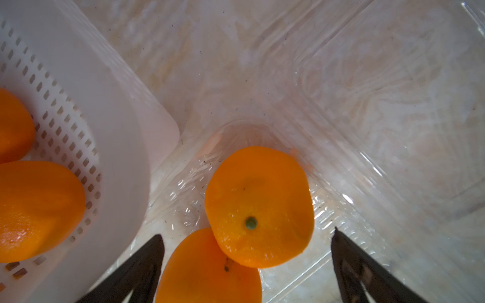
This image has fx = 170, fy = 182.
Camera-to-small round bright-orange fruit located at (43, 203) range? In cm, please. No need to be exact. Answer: 14
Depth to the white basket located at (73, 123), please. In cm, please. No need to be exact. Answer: 17
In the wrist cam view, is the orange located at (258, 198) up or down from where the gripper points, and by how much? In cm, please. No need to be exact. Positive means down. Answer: -2
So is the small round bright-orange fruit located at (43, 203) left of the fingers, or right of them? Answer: left
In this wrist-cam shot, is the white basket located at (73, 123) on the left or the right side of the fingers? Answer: left
